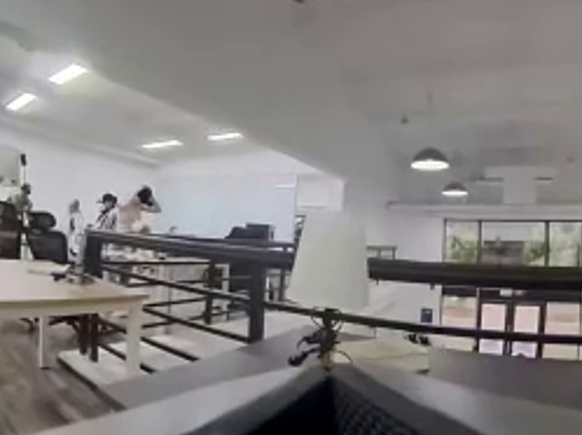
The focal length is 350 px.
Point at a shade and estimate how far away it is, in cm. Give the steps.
Location: (330, 277)
Edge pixels: (326, 308), (337, 213)
Span in the image = √((337 - 326)² + (308 - 213)²) = 96 px
Real span ≈ 17.5 cm
Depth = focal length · real span / span in the image = 350 · 17.5 / 96 = 63.8 cm
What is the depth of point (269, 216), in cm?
491.2
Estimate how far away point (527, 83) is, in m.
4.25
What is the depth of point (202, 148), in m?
5.36
